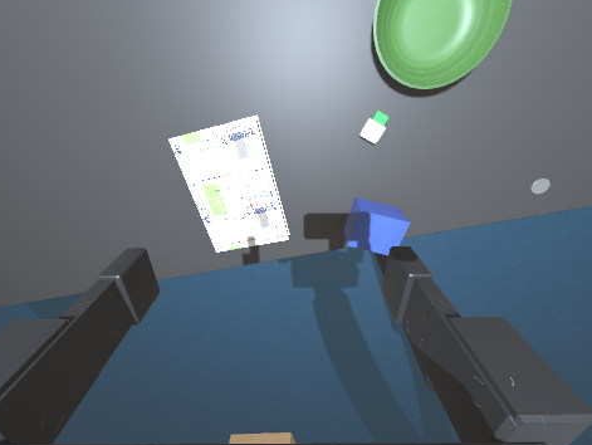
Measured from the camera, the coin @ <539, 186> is 33.7 cm away.
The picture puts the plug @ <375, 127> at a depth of 31.2 cm.
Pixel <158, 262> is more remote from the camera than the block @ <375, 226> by 11.1 cm.
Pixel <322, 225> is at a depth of 38.4 cm.
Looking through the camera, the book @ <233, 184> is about 34.8 cm away.
